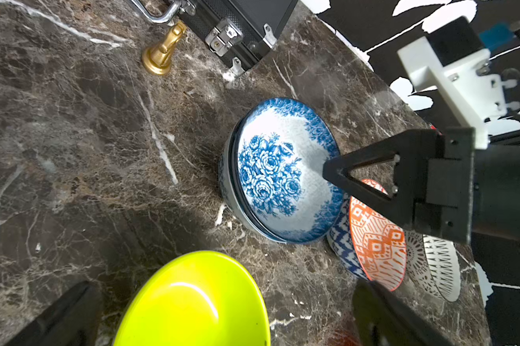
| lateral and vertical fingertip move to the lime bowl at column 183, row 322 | Left: 3.3 cm / down: 11.7 cm |
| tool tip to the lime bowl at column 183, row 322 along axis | 6.0 cm |
